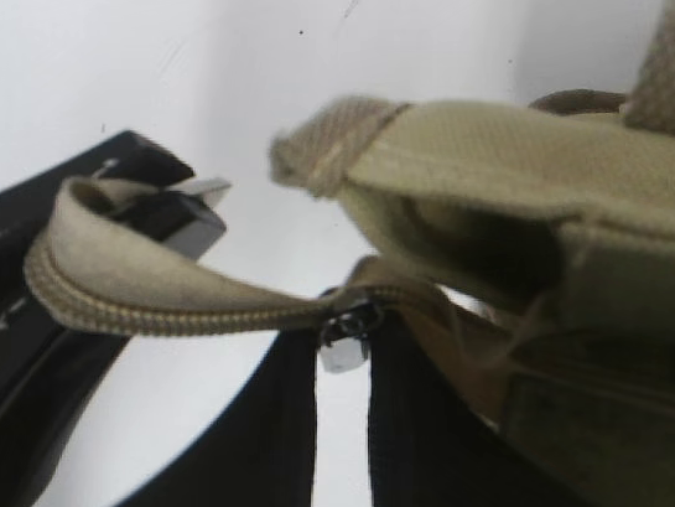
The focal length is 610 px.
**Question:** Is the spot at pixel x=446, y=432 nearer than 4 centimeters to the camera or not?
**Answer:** Nope

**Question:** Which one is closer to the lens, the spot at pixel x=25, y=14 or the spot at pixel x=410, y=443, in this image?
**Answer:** It looks like the spot at pixel x=410, y=443 is nearer.

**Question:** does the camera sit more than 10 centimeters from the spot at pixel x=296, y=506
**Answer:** Nope

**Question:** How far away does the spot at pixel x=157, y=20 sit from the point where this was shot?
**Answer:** About 29.9 centimeters.

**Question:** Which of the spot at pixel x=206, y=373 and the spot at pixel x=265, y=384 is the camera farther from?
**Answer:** My answer is the spot at pixel x=206, y=373.

